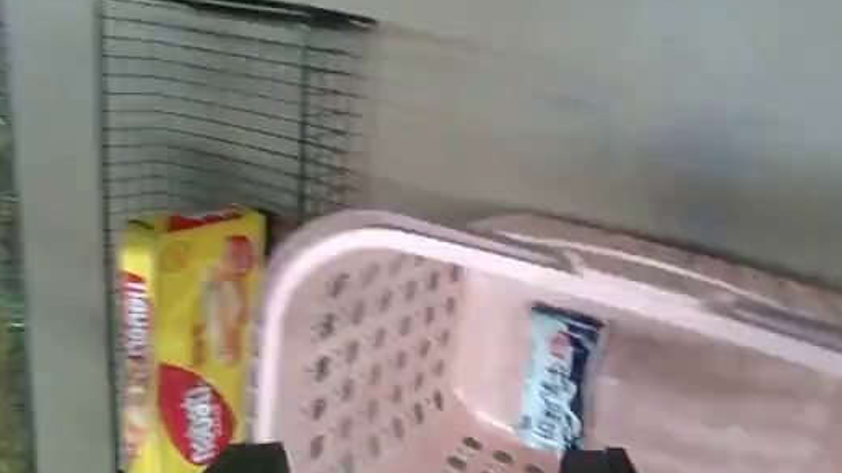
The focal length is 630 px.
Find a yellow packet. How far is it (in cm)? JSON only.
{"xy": [189, 345], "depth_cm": 43.3}
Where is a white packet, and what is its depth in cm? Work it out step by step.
Pixel: (556, 377)
Endpoints: (541, 448), (567, 313)
Span in pixels = √((567 - 541)² + (448 - 313)²) = 137 px
Actual span ≈ 8.8 cm
Distance from the camera = focal length × actual span / span in pixels = 630 × 8.8 / 137 = 40.5 cm
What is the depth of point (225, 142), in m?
0.471
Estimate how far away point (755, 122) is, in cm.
32.8
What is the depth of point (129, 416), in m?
0.429
